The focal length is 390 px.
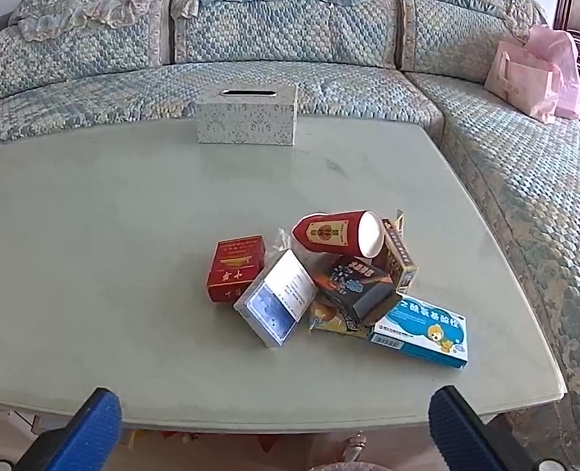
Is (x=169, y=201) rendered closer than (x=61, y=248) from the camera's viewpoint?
No

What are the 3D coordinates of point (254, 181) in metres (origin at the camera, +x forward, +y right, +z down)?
(0.611, -0.055, -0.088)

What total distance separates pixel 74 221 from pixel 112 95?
71.5cm

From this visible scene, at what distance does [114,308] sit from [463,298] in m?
0.431

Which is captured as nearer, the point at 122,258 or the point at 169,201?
the point at 122,258

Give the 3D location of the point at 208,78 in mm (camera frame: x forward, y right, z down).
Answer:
(1176, -260, -524)

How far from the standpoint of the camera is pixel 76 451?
7.1 centimetres

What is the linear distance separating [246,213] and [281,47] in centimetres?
112.9

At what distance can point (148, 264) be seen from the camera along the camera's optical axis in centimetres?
44.6

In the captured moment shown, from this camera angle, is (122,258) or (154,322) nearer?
(154,322)

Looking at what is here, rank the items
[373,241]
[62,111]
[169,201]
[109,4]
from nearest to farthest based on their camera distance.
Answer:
[373,241] < [169,201] < [62,111] < [109,4]

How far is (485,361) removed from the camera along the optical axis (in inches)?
15.41

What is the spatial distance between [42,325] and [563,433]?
0.747 metres

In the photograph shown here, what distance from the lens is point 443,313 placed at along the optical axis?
0.401m

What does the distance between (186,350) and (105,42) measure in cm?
147.3

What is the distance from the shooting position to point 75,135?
2.294 ft

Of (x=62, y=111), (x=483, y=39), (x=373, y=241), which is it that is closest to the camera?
(x=373, y=241)

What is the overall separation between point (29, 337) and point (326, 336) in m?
0.332

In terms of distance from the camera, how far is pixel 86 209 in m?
0.517

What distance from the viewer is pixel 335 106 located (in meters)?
1.077

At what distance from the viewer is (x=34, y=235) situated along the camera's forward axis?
463 millimetres

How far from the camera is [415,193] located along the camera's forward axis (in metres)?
0.648

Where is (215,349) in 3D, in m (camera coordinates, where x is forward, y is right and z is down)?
(0.369, -0.075, 0.114)
